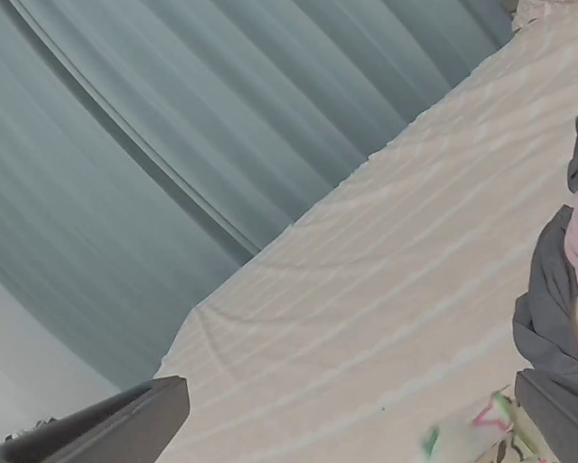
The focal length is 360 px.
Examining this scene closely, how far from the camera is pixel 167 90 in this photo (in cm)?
130.9

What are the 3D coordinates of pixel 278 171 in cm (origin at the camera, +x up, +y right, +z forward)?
(22.9, -4.1, 137.2)

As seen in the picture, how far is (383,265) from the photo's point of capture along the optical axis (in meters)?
0.512

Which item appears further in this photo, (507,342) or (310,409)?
(310,409)

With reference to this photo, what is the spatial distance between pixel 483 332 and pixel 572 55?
497 millimetres

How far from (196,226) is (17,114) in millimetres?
1068

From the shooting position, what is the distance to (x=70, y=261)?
1.815m

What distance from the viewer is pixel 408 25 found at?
41.20 inches

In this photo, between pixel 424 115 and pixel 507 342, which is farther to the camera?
pixel 424 115

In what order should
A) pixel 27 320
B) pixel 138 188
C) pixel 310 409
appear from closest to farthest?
pixel 310 409 < pixel 138 188 < pixel 27 320

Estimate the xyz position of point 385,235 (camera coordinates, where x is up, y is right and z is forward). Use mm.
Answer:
(-7, 158, 577)

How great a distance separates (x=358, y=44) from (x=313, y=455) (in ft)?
3.849

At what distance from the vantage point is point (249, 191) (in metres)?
1.437

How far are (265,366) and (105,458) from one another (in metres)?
0.544

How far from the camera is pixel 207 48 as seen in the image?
1211 mm

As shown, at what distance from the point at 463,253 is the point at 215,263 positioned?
4.411 feet

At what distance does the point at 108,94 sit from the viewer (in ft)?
4.454

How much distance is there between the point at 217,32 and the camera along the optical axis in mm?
1178

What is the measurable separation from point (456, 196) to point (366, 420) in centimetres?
32.5

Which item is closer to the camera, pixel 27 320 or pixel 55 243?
pixel 55 243

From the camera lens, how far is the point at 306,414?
40.2cm

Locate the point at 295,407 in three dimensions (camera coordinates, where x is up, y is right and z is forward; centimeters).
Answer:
(-22.1, 0.4, 43.1)

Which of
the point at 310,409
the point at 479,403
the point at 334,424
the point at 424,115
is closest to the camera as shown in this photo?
the point at 479,403
